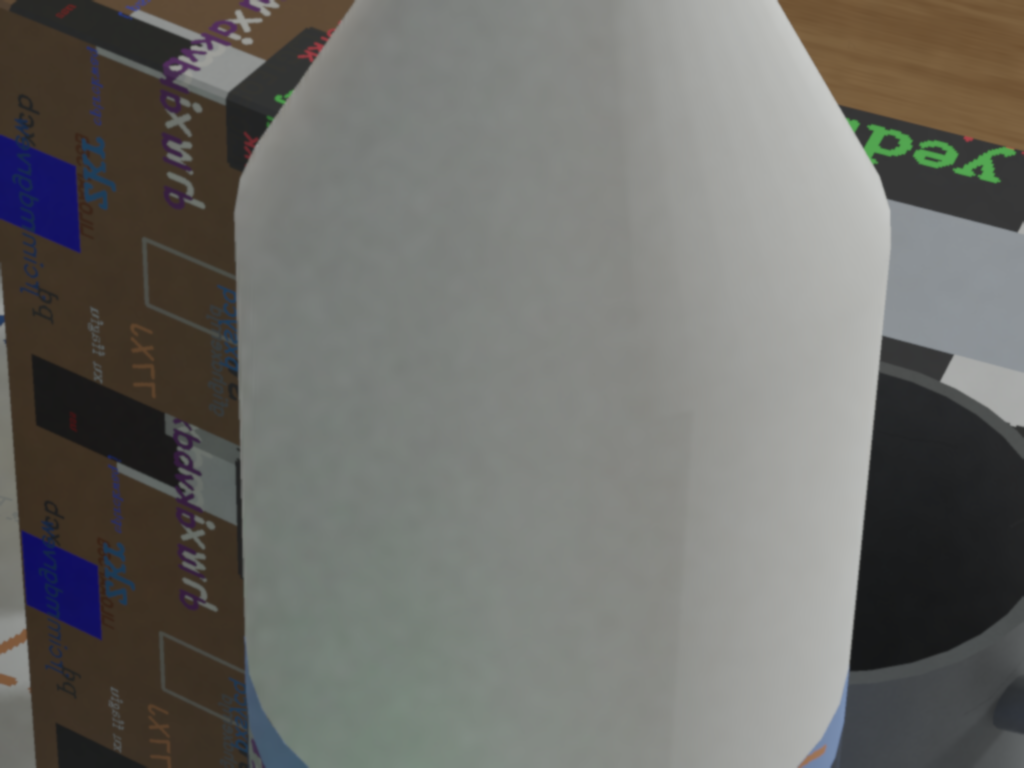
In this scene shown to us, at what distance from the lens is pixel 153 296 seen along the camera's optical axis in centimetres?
68.0

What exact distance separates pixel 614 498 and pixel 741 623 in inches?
1.34

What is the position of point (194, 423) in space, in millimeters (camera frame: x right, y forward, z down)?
(-52, 692, 7)

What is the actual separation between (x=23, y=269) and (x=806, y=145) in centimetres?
19.4

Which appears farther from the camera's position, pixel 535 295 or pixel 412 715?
pixel 412 715

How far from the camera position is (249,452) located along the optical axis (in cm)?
57.5

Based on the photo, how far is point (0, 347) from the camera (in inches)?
35.70

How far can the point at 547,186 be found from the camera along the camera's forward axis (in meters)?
0.53

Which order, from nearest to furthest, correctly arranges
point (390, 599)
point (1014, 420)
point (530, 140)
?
point (530, 140) → point (390, 599) → point (1014, 420)

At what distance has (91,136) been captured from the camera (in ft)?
2.19

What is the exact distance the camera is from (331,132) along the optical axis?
1.776 ft

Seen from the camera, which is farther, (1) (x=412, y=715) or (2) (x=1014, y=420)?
(2) (x=1014, y=420)

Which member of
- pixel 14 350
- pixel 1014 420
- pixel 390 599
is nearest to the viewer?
pixel 390 599

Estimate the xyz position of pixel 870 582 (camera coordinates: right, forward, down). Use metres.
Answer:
(0.067, 0.787, 0.037)

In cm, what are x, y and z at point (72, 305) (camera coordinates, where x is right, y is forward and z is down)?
(-7.2, 69.3, -1.3)

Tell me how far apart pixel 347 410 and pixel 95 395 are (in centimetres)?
16.7

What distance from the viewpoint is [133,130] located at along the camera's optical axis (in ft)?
2.17

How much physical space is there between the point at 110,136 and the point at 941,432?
6.87 inches

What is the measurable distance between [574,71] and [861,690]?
201 millimetres

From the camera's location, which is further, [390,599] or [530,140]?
[390,599]

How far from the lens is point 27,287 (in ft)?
2.29

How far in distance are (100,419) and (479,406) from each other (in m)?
0.19

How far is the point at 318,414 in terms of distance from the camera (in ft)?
1.80
